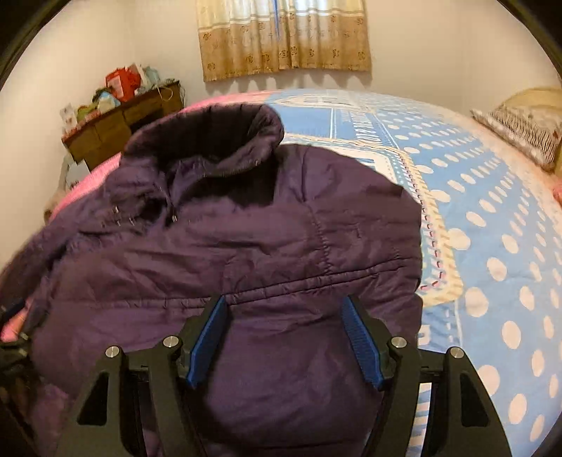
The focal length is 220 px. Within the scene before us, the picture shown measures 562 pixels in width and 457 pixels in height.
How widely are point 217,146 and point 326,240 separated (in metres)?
0.24

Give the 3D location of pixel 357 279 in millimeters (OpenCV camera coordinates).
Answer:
(41, 21, 115)

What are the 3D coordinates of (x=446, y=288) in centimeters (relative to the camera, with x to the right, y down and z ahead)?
(13.1, 3.8, 13.5)

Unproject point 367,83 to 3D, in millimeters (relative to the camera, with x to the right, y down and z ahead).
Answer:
(682, -1282, 1308)

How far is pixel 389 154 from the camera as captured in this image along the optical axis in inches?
11.41

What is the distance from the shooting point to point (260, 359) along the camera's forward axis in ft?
0.30

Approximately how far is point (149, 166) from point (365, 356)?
323 mm

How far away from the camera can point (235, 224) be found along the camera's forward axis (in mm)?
130

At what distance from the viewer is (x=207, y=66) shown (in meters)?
1.38

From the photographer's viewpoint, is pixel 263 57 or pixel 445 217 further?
pixel 263 57

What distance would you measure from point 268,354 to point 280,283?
3.8 centimetres

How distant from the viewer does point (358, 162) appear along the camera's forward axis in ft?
0.68

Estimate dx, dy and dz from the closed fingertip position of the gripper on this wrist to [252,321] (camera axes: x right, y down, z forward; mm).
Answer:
(-18, 6, -21)

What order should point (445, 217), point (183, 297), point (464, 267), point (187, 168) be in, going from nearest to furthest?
point (183, 297) < point (464, 267) < point (445, 217) < point (187, 168)

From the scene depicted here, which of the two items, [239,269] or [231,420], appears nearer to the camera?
[231,420]

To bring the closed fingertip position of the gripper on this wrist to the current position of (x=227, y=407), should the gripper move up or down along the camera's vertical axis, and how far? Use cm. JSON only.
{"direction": "down", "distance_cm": 3.8}

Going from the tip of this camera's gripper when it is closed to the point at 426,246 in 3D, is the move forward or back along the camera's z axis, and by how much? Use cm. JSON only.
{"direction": "forward", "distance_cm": 3.6}

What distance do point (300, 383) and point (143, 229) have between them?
210 millimetres

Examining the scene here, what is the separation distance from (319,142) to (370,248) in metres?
0.27

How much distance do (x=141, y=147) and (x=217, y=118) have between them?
0.12m

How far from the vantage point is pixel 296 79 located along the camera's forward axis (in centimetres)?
144.4

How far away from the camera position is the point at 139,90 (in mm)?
1301

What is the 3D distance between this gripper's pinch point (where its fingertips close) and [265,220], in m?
0.05

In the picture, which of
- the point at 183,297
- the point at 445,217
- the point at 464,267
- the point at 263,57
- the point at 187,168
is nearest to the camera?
the point at 183,297

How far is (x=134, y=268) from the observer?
117 millimetres

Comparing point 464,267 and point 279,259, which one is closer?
point 279,259

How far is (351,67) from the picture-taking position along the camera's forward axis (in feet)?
3.99
